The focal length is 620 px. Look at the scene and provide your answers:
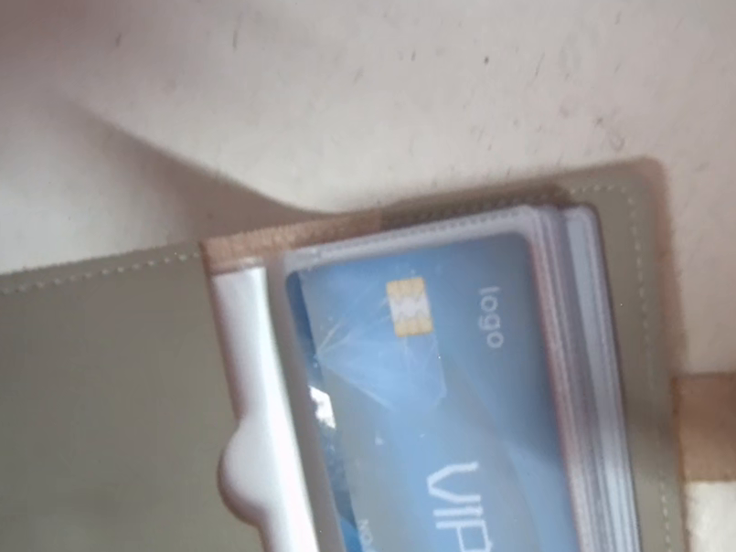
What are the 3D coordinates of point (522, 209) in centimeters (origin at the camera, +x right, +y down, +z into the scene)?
(3.0, -1.2, 11.6)

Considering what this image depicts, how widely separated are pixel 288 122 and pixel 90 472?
8.2cm

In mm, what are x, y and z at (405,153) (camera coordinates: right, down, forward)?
(9, -24, 134)

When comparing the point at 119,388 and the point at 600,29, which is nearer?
the point at 600,29

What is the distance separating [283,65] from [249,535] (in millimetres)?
102

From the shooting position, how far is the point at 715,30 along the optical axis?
0.10m

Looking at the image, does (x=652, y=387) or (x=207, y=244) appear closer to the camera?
(x=652, y=387)

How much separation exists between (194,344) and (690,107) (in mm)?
115

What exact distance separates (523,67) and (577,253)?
0.04m

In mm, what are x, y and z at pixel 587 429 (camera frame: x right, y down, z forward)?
(47, 31, 124)

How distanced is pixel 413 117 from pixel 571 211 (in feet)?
0.13

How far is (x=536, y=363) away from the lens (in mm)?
124

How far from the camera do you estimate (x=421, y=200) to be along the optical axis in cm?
13.5

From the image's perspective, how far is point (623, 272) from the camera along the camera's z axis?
0.377 feet

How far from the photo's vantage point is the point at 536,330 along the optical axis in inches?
4.80

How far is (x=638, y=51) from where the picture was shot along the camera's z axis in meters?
0.11

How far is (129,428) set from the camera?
0.477 feet

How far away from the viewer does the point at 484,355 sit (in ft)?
0.42

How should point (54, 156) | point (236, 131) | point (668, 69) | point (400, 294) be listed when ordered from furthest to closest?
1. point (54, 156)
2. point (236, 131)
3. point (400, 294)
4. point (668, 69)

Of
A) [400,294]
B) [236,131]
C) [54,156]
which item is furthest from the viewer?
[54,156]

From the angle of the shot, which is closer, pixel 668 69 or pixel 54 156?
pixel 668 69

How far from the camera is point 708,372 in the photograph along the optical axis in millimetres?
115

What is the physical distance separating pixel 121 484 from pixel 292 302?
0.168 ft
